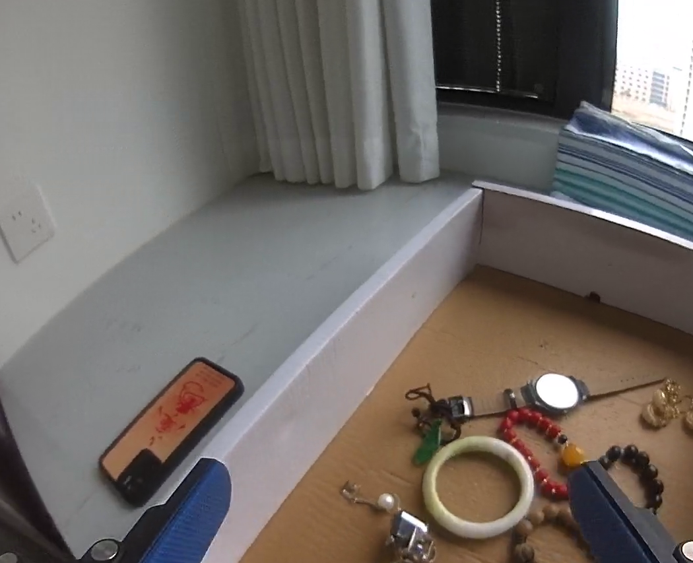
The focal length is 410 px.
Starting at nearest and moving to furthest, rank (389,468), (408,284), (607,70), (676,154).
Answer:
(389,468)
(408,284)
(676,154)
(607,70)

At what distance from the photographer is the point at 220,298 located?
490 mm

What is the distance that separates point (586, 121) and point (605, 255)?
0.327 meters

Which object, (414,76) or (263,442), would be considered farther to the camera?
(414,76)

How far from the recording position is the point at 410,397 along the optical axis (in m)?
0.318

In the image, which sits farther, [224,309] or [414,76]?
[414,76]

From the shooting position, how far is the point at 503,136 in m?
0.619

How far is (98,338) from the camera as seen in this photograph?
1.548 ft

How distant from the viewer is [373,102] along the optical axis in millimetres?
606

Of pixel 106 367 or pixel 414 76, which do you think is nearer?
pixel 106 367

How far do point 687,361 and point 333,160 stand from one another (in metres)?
0.594

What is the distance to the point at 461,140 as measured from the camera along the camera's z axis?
2.195 ft

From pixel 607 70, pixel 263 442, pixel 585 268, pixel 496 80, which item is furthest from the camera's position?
pixel 496 80

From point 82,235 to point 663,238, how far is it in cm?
79.0

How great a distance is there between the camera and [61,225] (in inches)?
21.17

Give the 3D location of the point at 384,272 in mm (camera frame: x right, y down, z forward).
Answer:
(28, -7, 304)

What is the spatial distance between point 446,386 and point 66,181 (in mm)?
630

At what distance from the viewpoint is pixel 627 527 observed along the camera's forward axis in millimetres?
60

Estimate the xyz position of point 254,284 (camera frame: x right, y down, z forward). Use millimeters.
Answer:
(-115, 1, 500)

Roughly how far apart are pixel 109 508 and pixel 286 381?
22.3cm

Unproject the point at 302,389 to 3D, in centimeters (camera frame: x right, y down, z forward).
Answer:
(-2.8, 6.5, 24.2)

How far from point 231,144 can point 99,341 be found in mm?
477

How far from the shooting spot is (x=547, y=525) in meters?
0.209
